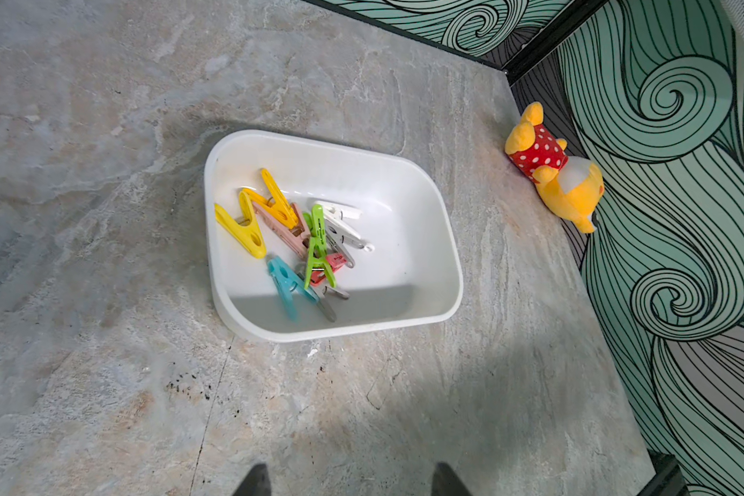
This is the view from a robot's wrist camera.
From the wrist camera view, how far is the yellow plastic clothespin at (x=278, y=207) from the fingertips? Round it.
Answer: 0.29 m
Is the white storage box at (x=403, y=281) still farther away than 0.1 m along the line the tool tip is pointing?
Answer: yes
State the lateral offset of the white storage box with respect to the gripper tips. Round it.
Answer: right 0.06 m
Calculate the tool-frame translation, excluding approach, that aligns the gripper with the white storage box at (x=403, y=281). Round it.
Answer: right 0.06 m / down 0.11 m
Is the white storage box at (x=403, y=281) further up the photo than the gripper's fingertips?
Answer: yes
